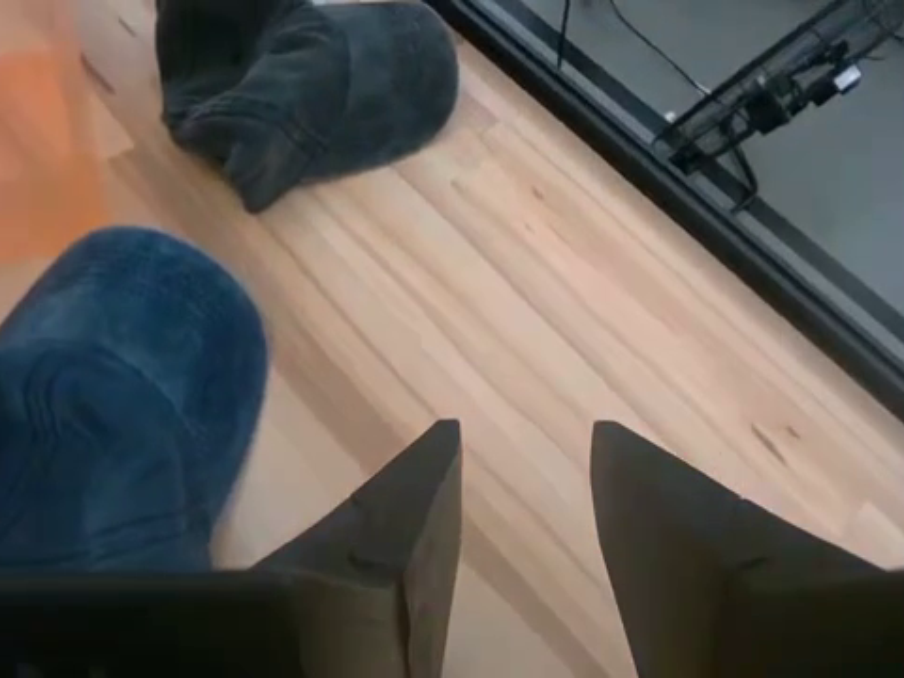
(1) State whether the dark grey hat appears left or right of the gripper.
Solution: left
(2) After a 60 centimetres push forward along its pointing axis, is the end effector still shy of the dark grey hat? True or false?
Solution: false
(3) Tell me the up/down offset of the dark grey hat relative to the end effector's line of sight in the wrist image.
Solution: 7.1 centimetres up
